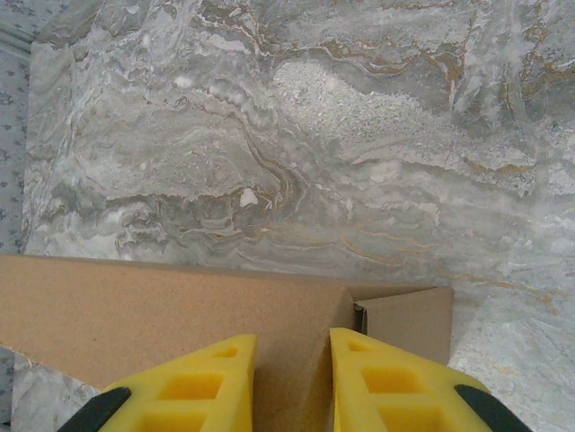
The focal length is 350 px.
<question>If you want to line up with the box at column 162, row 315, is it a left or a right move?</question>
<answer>left</answer>
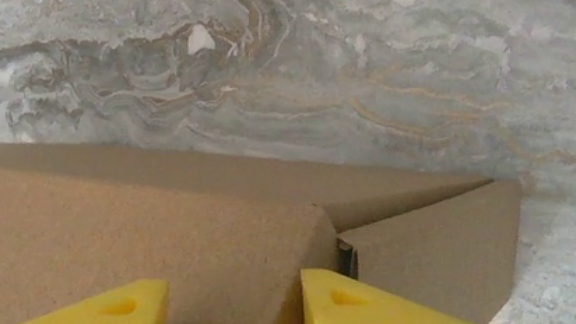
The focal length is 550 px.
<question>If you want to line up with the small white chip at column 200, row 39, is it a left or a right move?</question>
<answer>left</answer>
